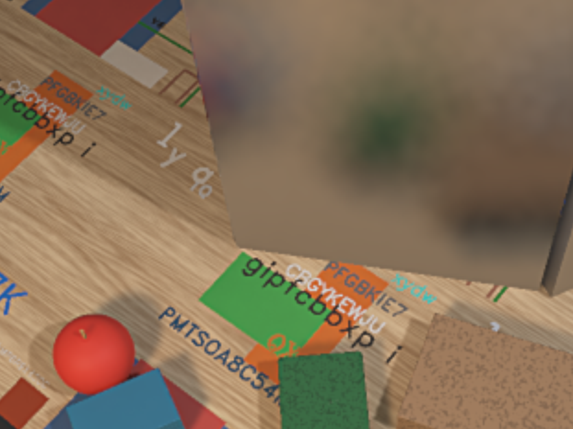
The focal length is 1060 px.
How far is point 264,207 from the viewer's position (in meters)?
0.779

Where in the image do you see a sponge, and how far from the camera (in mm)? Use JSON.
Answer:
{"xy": [325, 422], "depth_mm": 723}

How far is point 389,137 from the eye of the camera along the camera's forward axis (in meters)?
0.678

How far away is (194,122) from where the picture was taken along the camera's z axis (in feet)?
2.985

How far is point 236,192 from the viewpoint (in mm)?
770

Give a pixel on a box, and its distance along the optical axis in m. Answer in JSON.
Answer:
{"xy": [527, 407], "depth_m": 0.718}

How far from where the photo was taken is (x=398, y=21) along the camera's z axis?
0.590 meters
